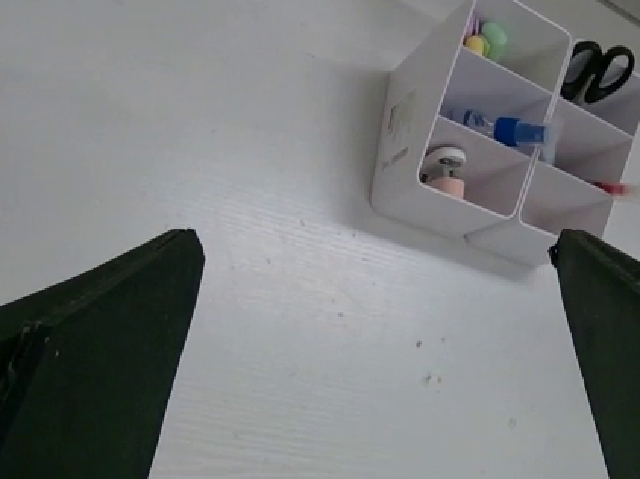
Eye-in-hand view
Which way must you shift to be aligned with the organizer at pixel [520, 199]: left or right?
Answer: right
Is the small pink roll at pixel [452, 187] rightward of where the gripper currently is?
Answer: yep
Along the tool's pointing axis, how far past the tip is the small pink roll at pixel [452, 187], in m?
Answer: 0.196 m
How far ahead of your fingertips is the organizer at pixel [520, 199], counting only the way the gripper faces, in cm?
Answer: 19.8 cm
